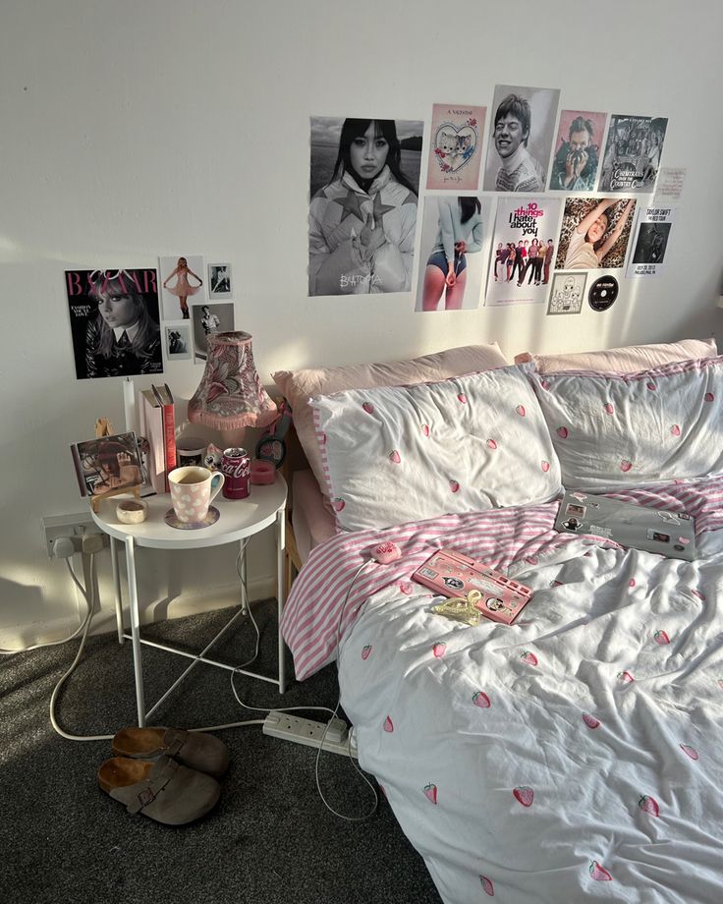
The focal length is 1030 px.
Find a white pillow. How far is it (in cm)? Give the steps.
Pixel: (435, 449)
Edge pixels: (323, 459), (549, 437)
Apparent span = sqrt((549 - 323)^2 + (459 - 437)^2) = 227 px
True span ≈ 56.7 cm
Depth = focal length * true span / apparent span = 1030 * 56.7 / 227 = 257.3 cm
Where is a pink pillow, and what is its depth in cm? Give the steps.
Pixel: (371, 379)
Edge pixels: (293, 409), (497, 346)
Apparent span = sqrt((497 - 293)^2 + (409 - 346)^2) = 214 px
True span ≈ 56.9 cm
Depth = focal length * true span / apparent span = 1030 * 56.9 / 214 = 273.9 cm
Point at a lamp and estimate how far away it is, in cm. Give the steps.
Pixel: (231, 389)
Edge pixels: (227, 332), (235, 445)
Apparent span = sqrt((235 - 227)^2 + (445 - 332)^2) = 113 px
True span ≈ 27.8 cm
Depth = focal length * true span / apparent span = 1030 * 27.8 / 113 = 253.4 cm
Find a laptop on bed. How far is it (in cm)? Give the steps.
Pixel: (629, 525)
Edge pixels: (560, 508), (695, 540)
Apparent span = sqrt((695 - 560)^2 + (540 - 508)^2) = 139 px
True span ≈ 34.7 cm
Depth = focal length * true span / apparent span = 1030 * 34.7 / 139 = 257.1 cm
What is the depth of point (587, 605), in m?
2.292
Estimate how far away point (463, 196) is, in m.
2.782
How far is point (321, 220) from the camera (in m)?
2.658
